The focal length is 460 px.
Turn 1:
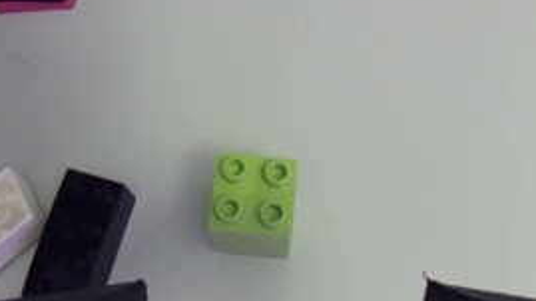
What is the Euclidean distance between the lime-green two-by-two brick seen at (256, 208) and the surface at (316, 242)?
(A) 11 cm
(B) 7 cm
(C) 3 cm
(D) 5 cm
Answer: (D)
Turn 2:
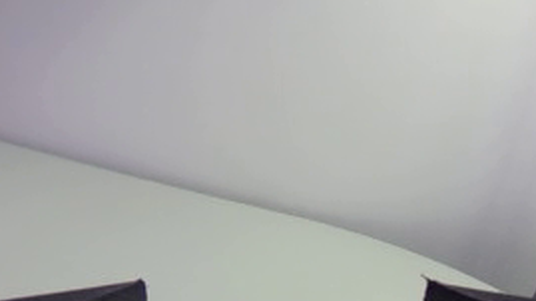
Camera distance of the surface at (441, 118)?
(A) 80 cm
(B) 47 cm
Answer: (A)
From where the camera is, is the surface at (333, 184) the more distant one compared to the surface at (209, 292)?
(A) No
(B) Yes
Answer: (B)
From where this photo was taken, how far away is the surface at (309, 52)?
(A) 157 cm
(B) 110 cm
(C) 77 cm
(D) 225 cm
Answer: (C)
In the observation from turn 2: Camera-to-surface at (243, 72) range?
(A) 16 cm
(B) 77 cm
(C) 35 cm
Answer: (B)
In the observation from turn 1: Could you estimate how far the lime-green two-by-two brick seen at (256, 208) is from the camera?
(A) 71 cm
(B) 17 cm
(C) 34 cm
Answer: (B)
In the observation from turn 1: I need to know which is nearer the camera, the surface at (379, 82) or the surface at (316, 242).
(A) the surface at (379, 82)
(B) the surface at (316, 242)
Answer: (B)
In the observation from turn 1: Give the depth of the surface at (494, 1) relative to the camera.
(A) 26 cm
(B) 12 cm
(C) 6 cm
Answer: (A)
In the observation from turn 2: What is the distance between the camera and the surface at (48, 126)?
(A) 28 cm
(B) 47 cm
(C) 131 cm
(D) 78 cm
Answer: (D)
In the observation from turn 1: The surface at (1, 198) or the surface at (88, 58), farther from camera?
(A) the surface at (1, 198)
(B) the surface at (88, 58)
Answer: (B)
